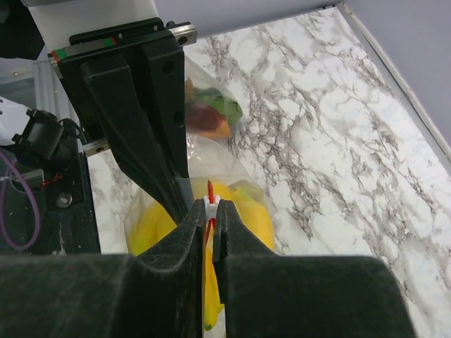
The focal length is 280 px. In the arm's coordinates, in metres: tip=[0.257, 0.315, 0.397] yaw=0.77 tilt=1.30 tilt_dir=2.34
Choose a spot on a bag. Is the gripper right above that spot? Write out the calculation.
Bag: at (213, 113)
Where the gripper would land: (219, 266)
Gap right in the picture: about -0.010 m
Gap up in the picture: about 0.271 m
Picture right, in the arm's axes = (cos(yaw), sin(yaw)) = (cos(0.77), sin(0.77)) = (0.718, 0.696)
Picture up, in the arm's axes = (-sin(yaw), cos(yaw)) = (-0.696, 0.718)
Move = gap right * picture right + gap up * picture up = -0.010 * (0.718, 0.696) + 0.271 * (-0.696, 0.718) = (-0.196, 0.188) m
Goal = tip + move = (0.257, 0.315) + (-0.196, 0.188) = (0.061, 0.503) m
Distance to move = sqrt((-0.196)^2 + 0.188^2) = 0.272 m
Lined up (within 0.02 m)? 0.272 >= 0.02, so no
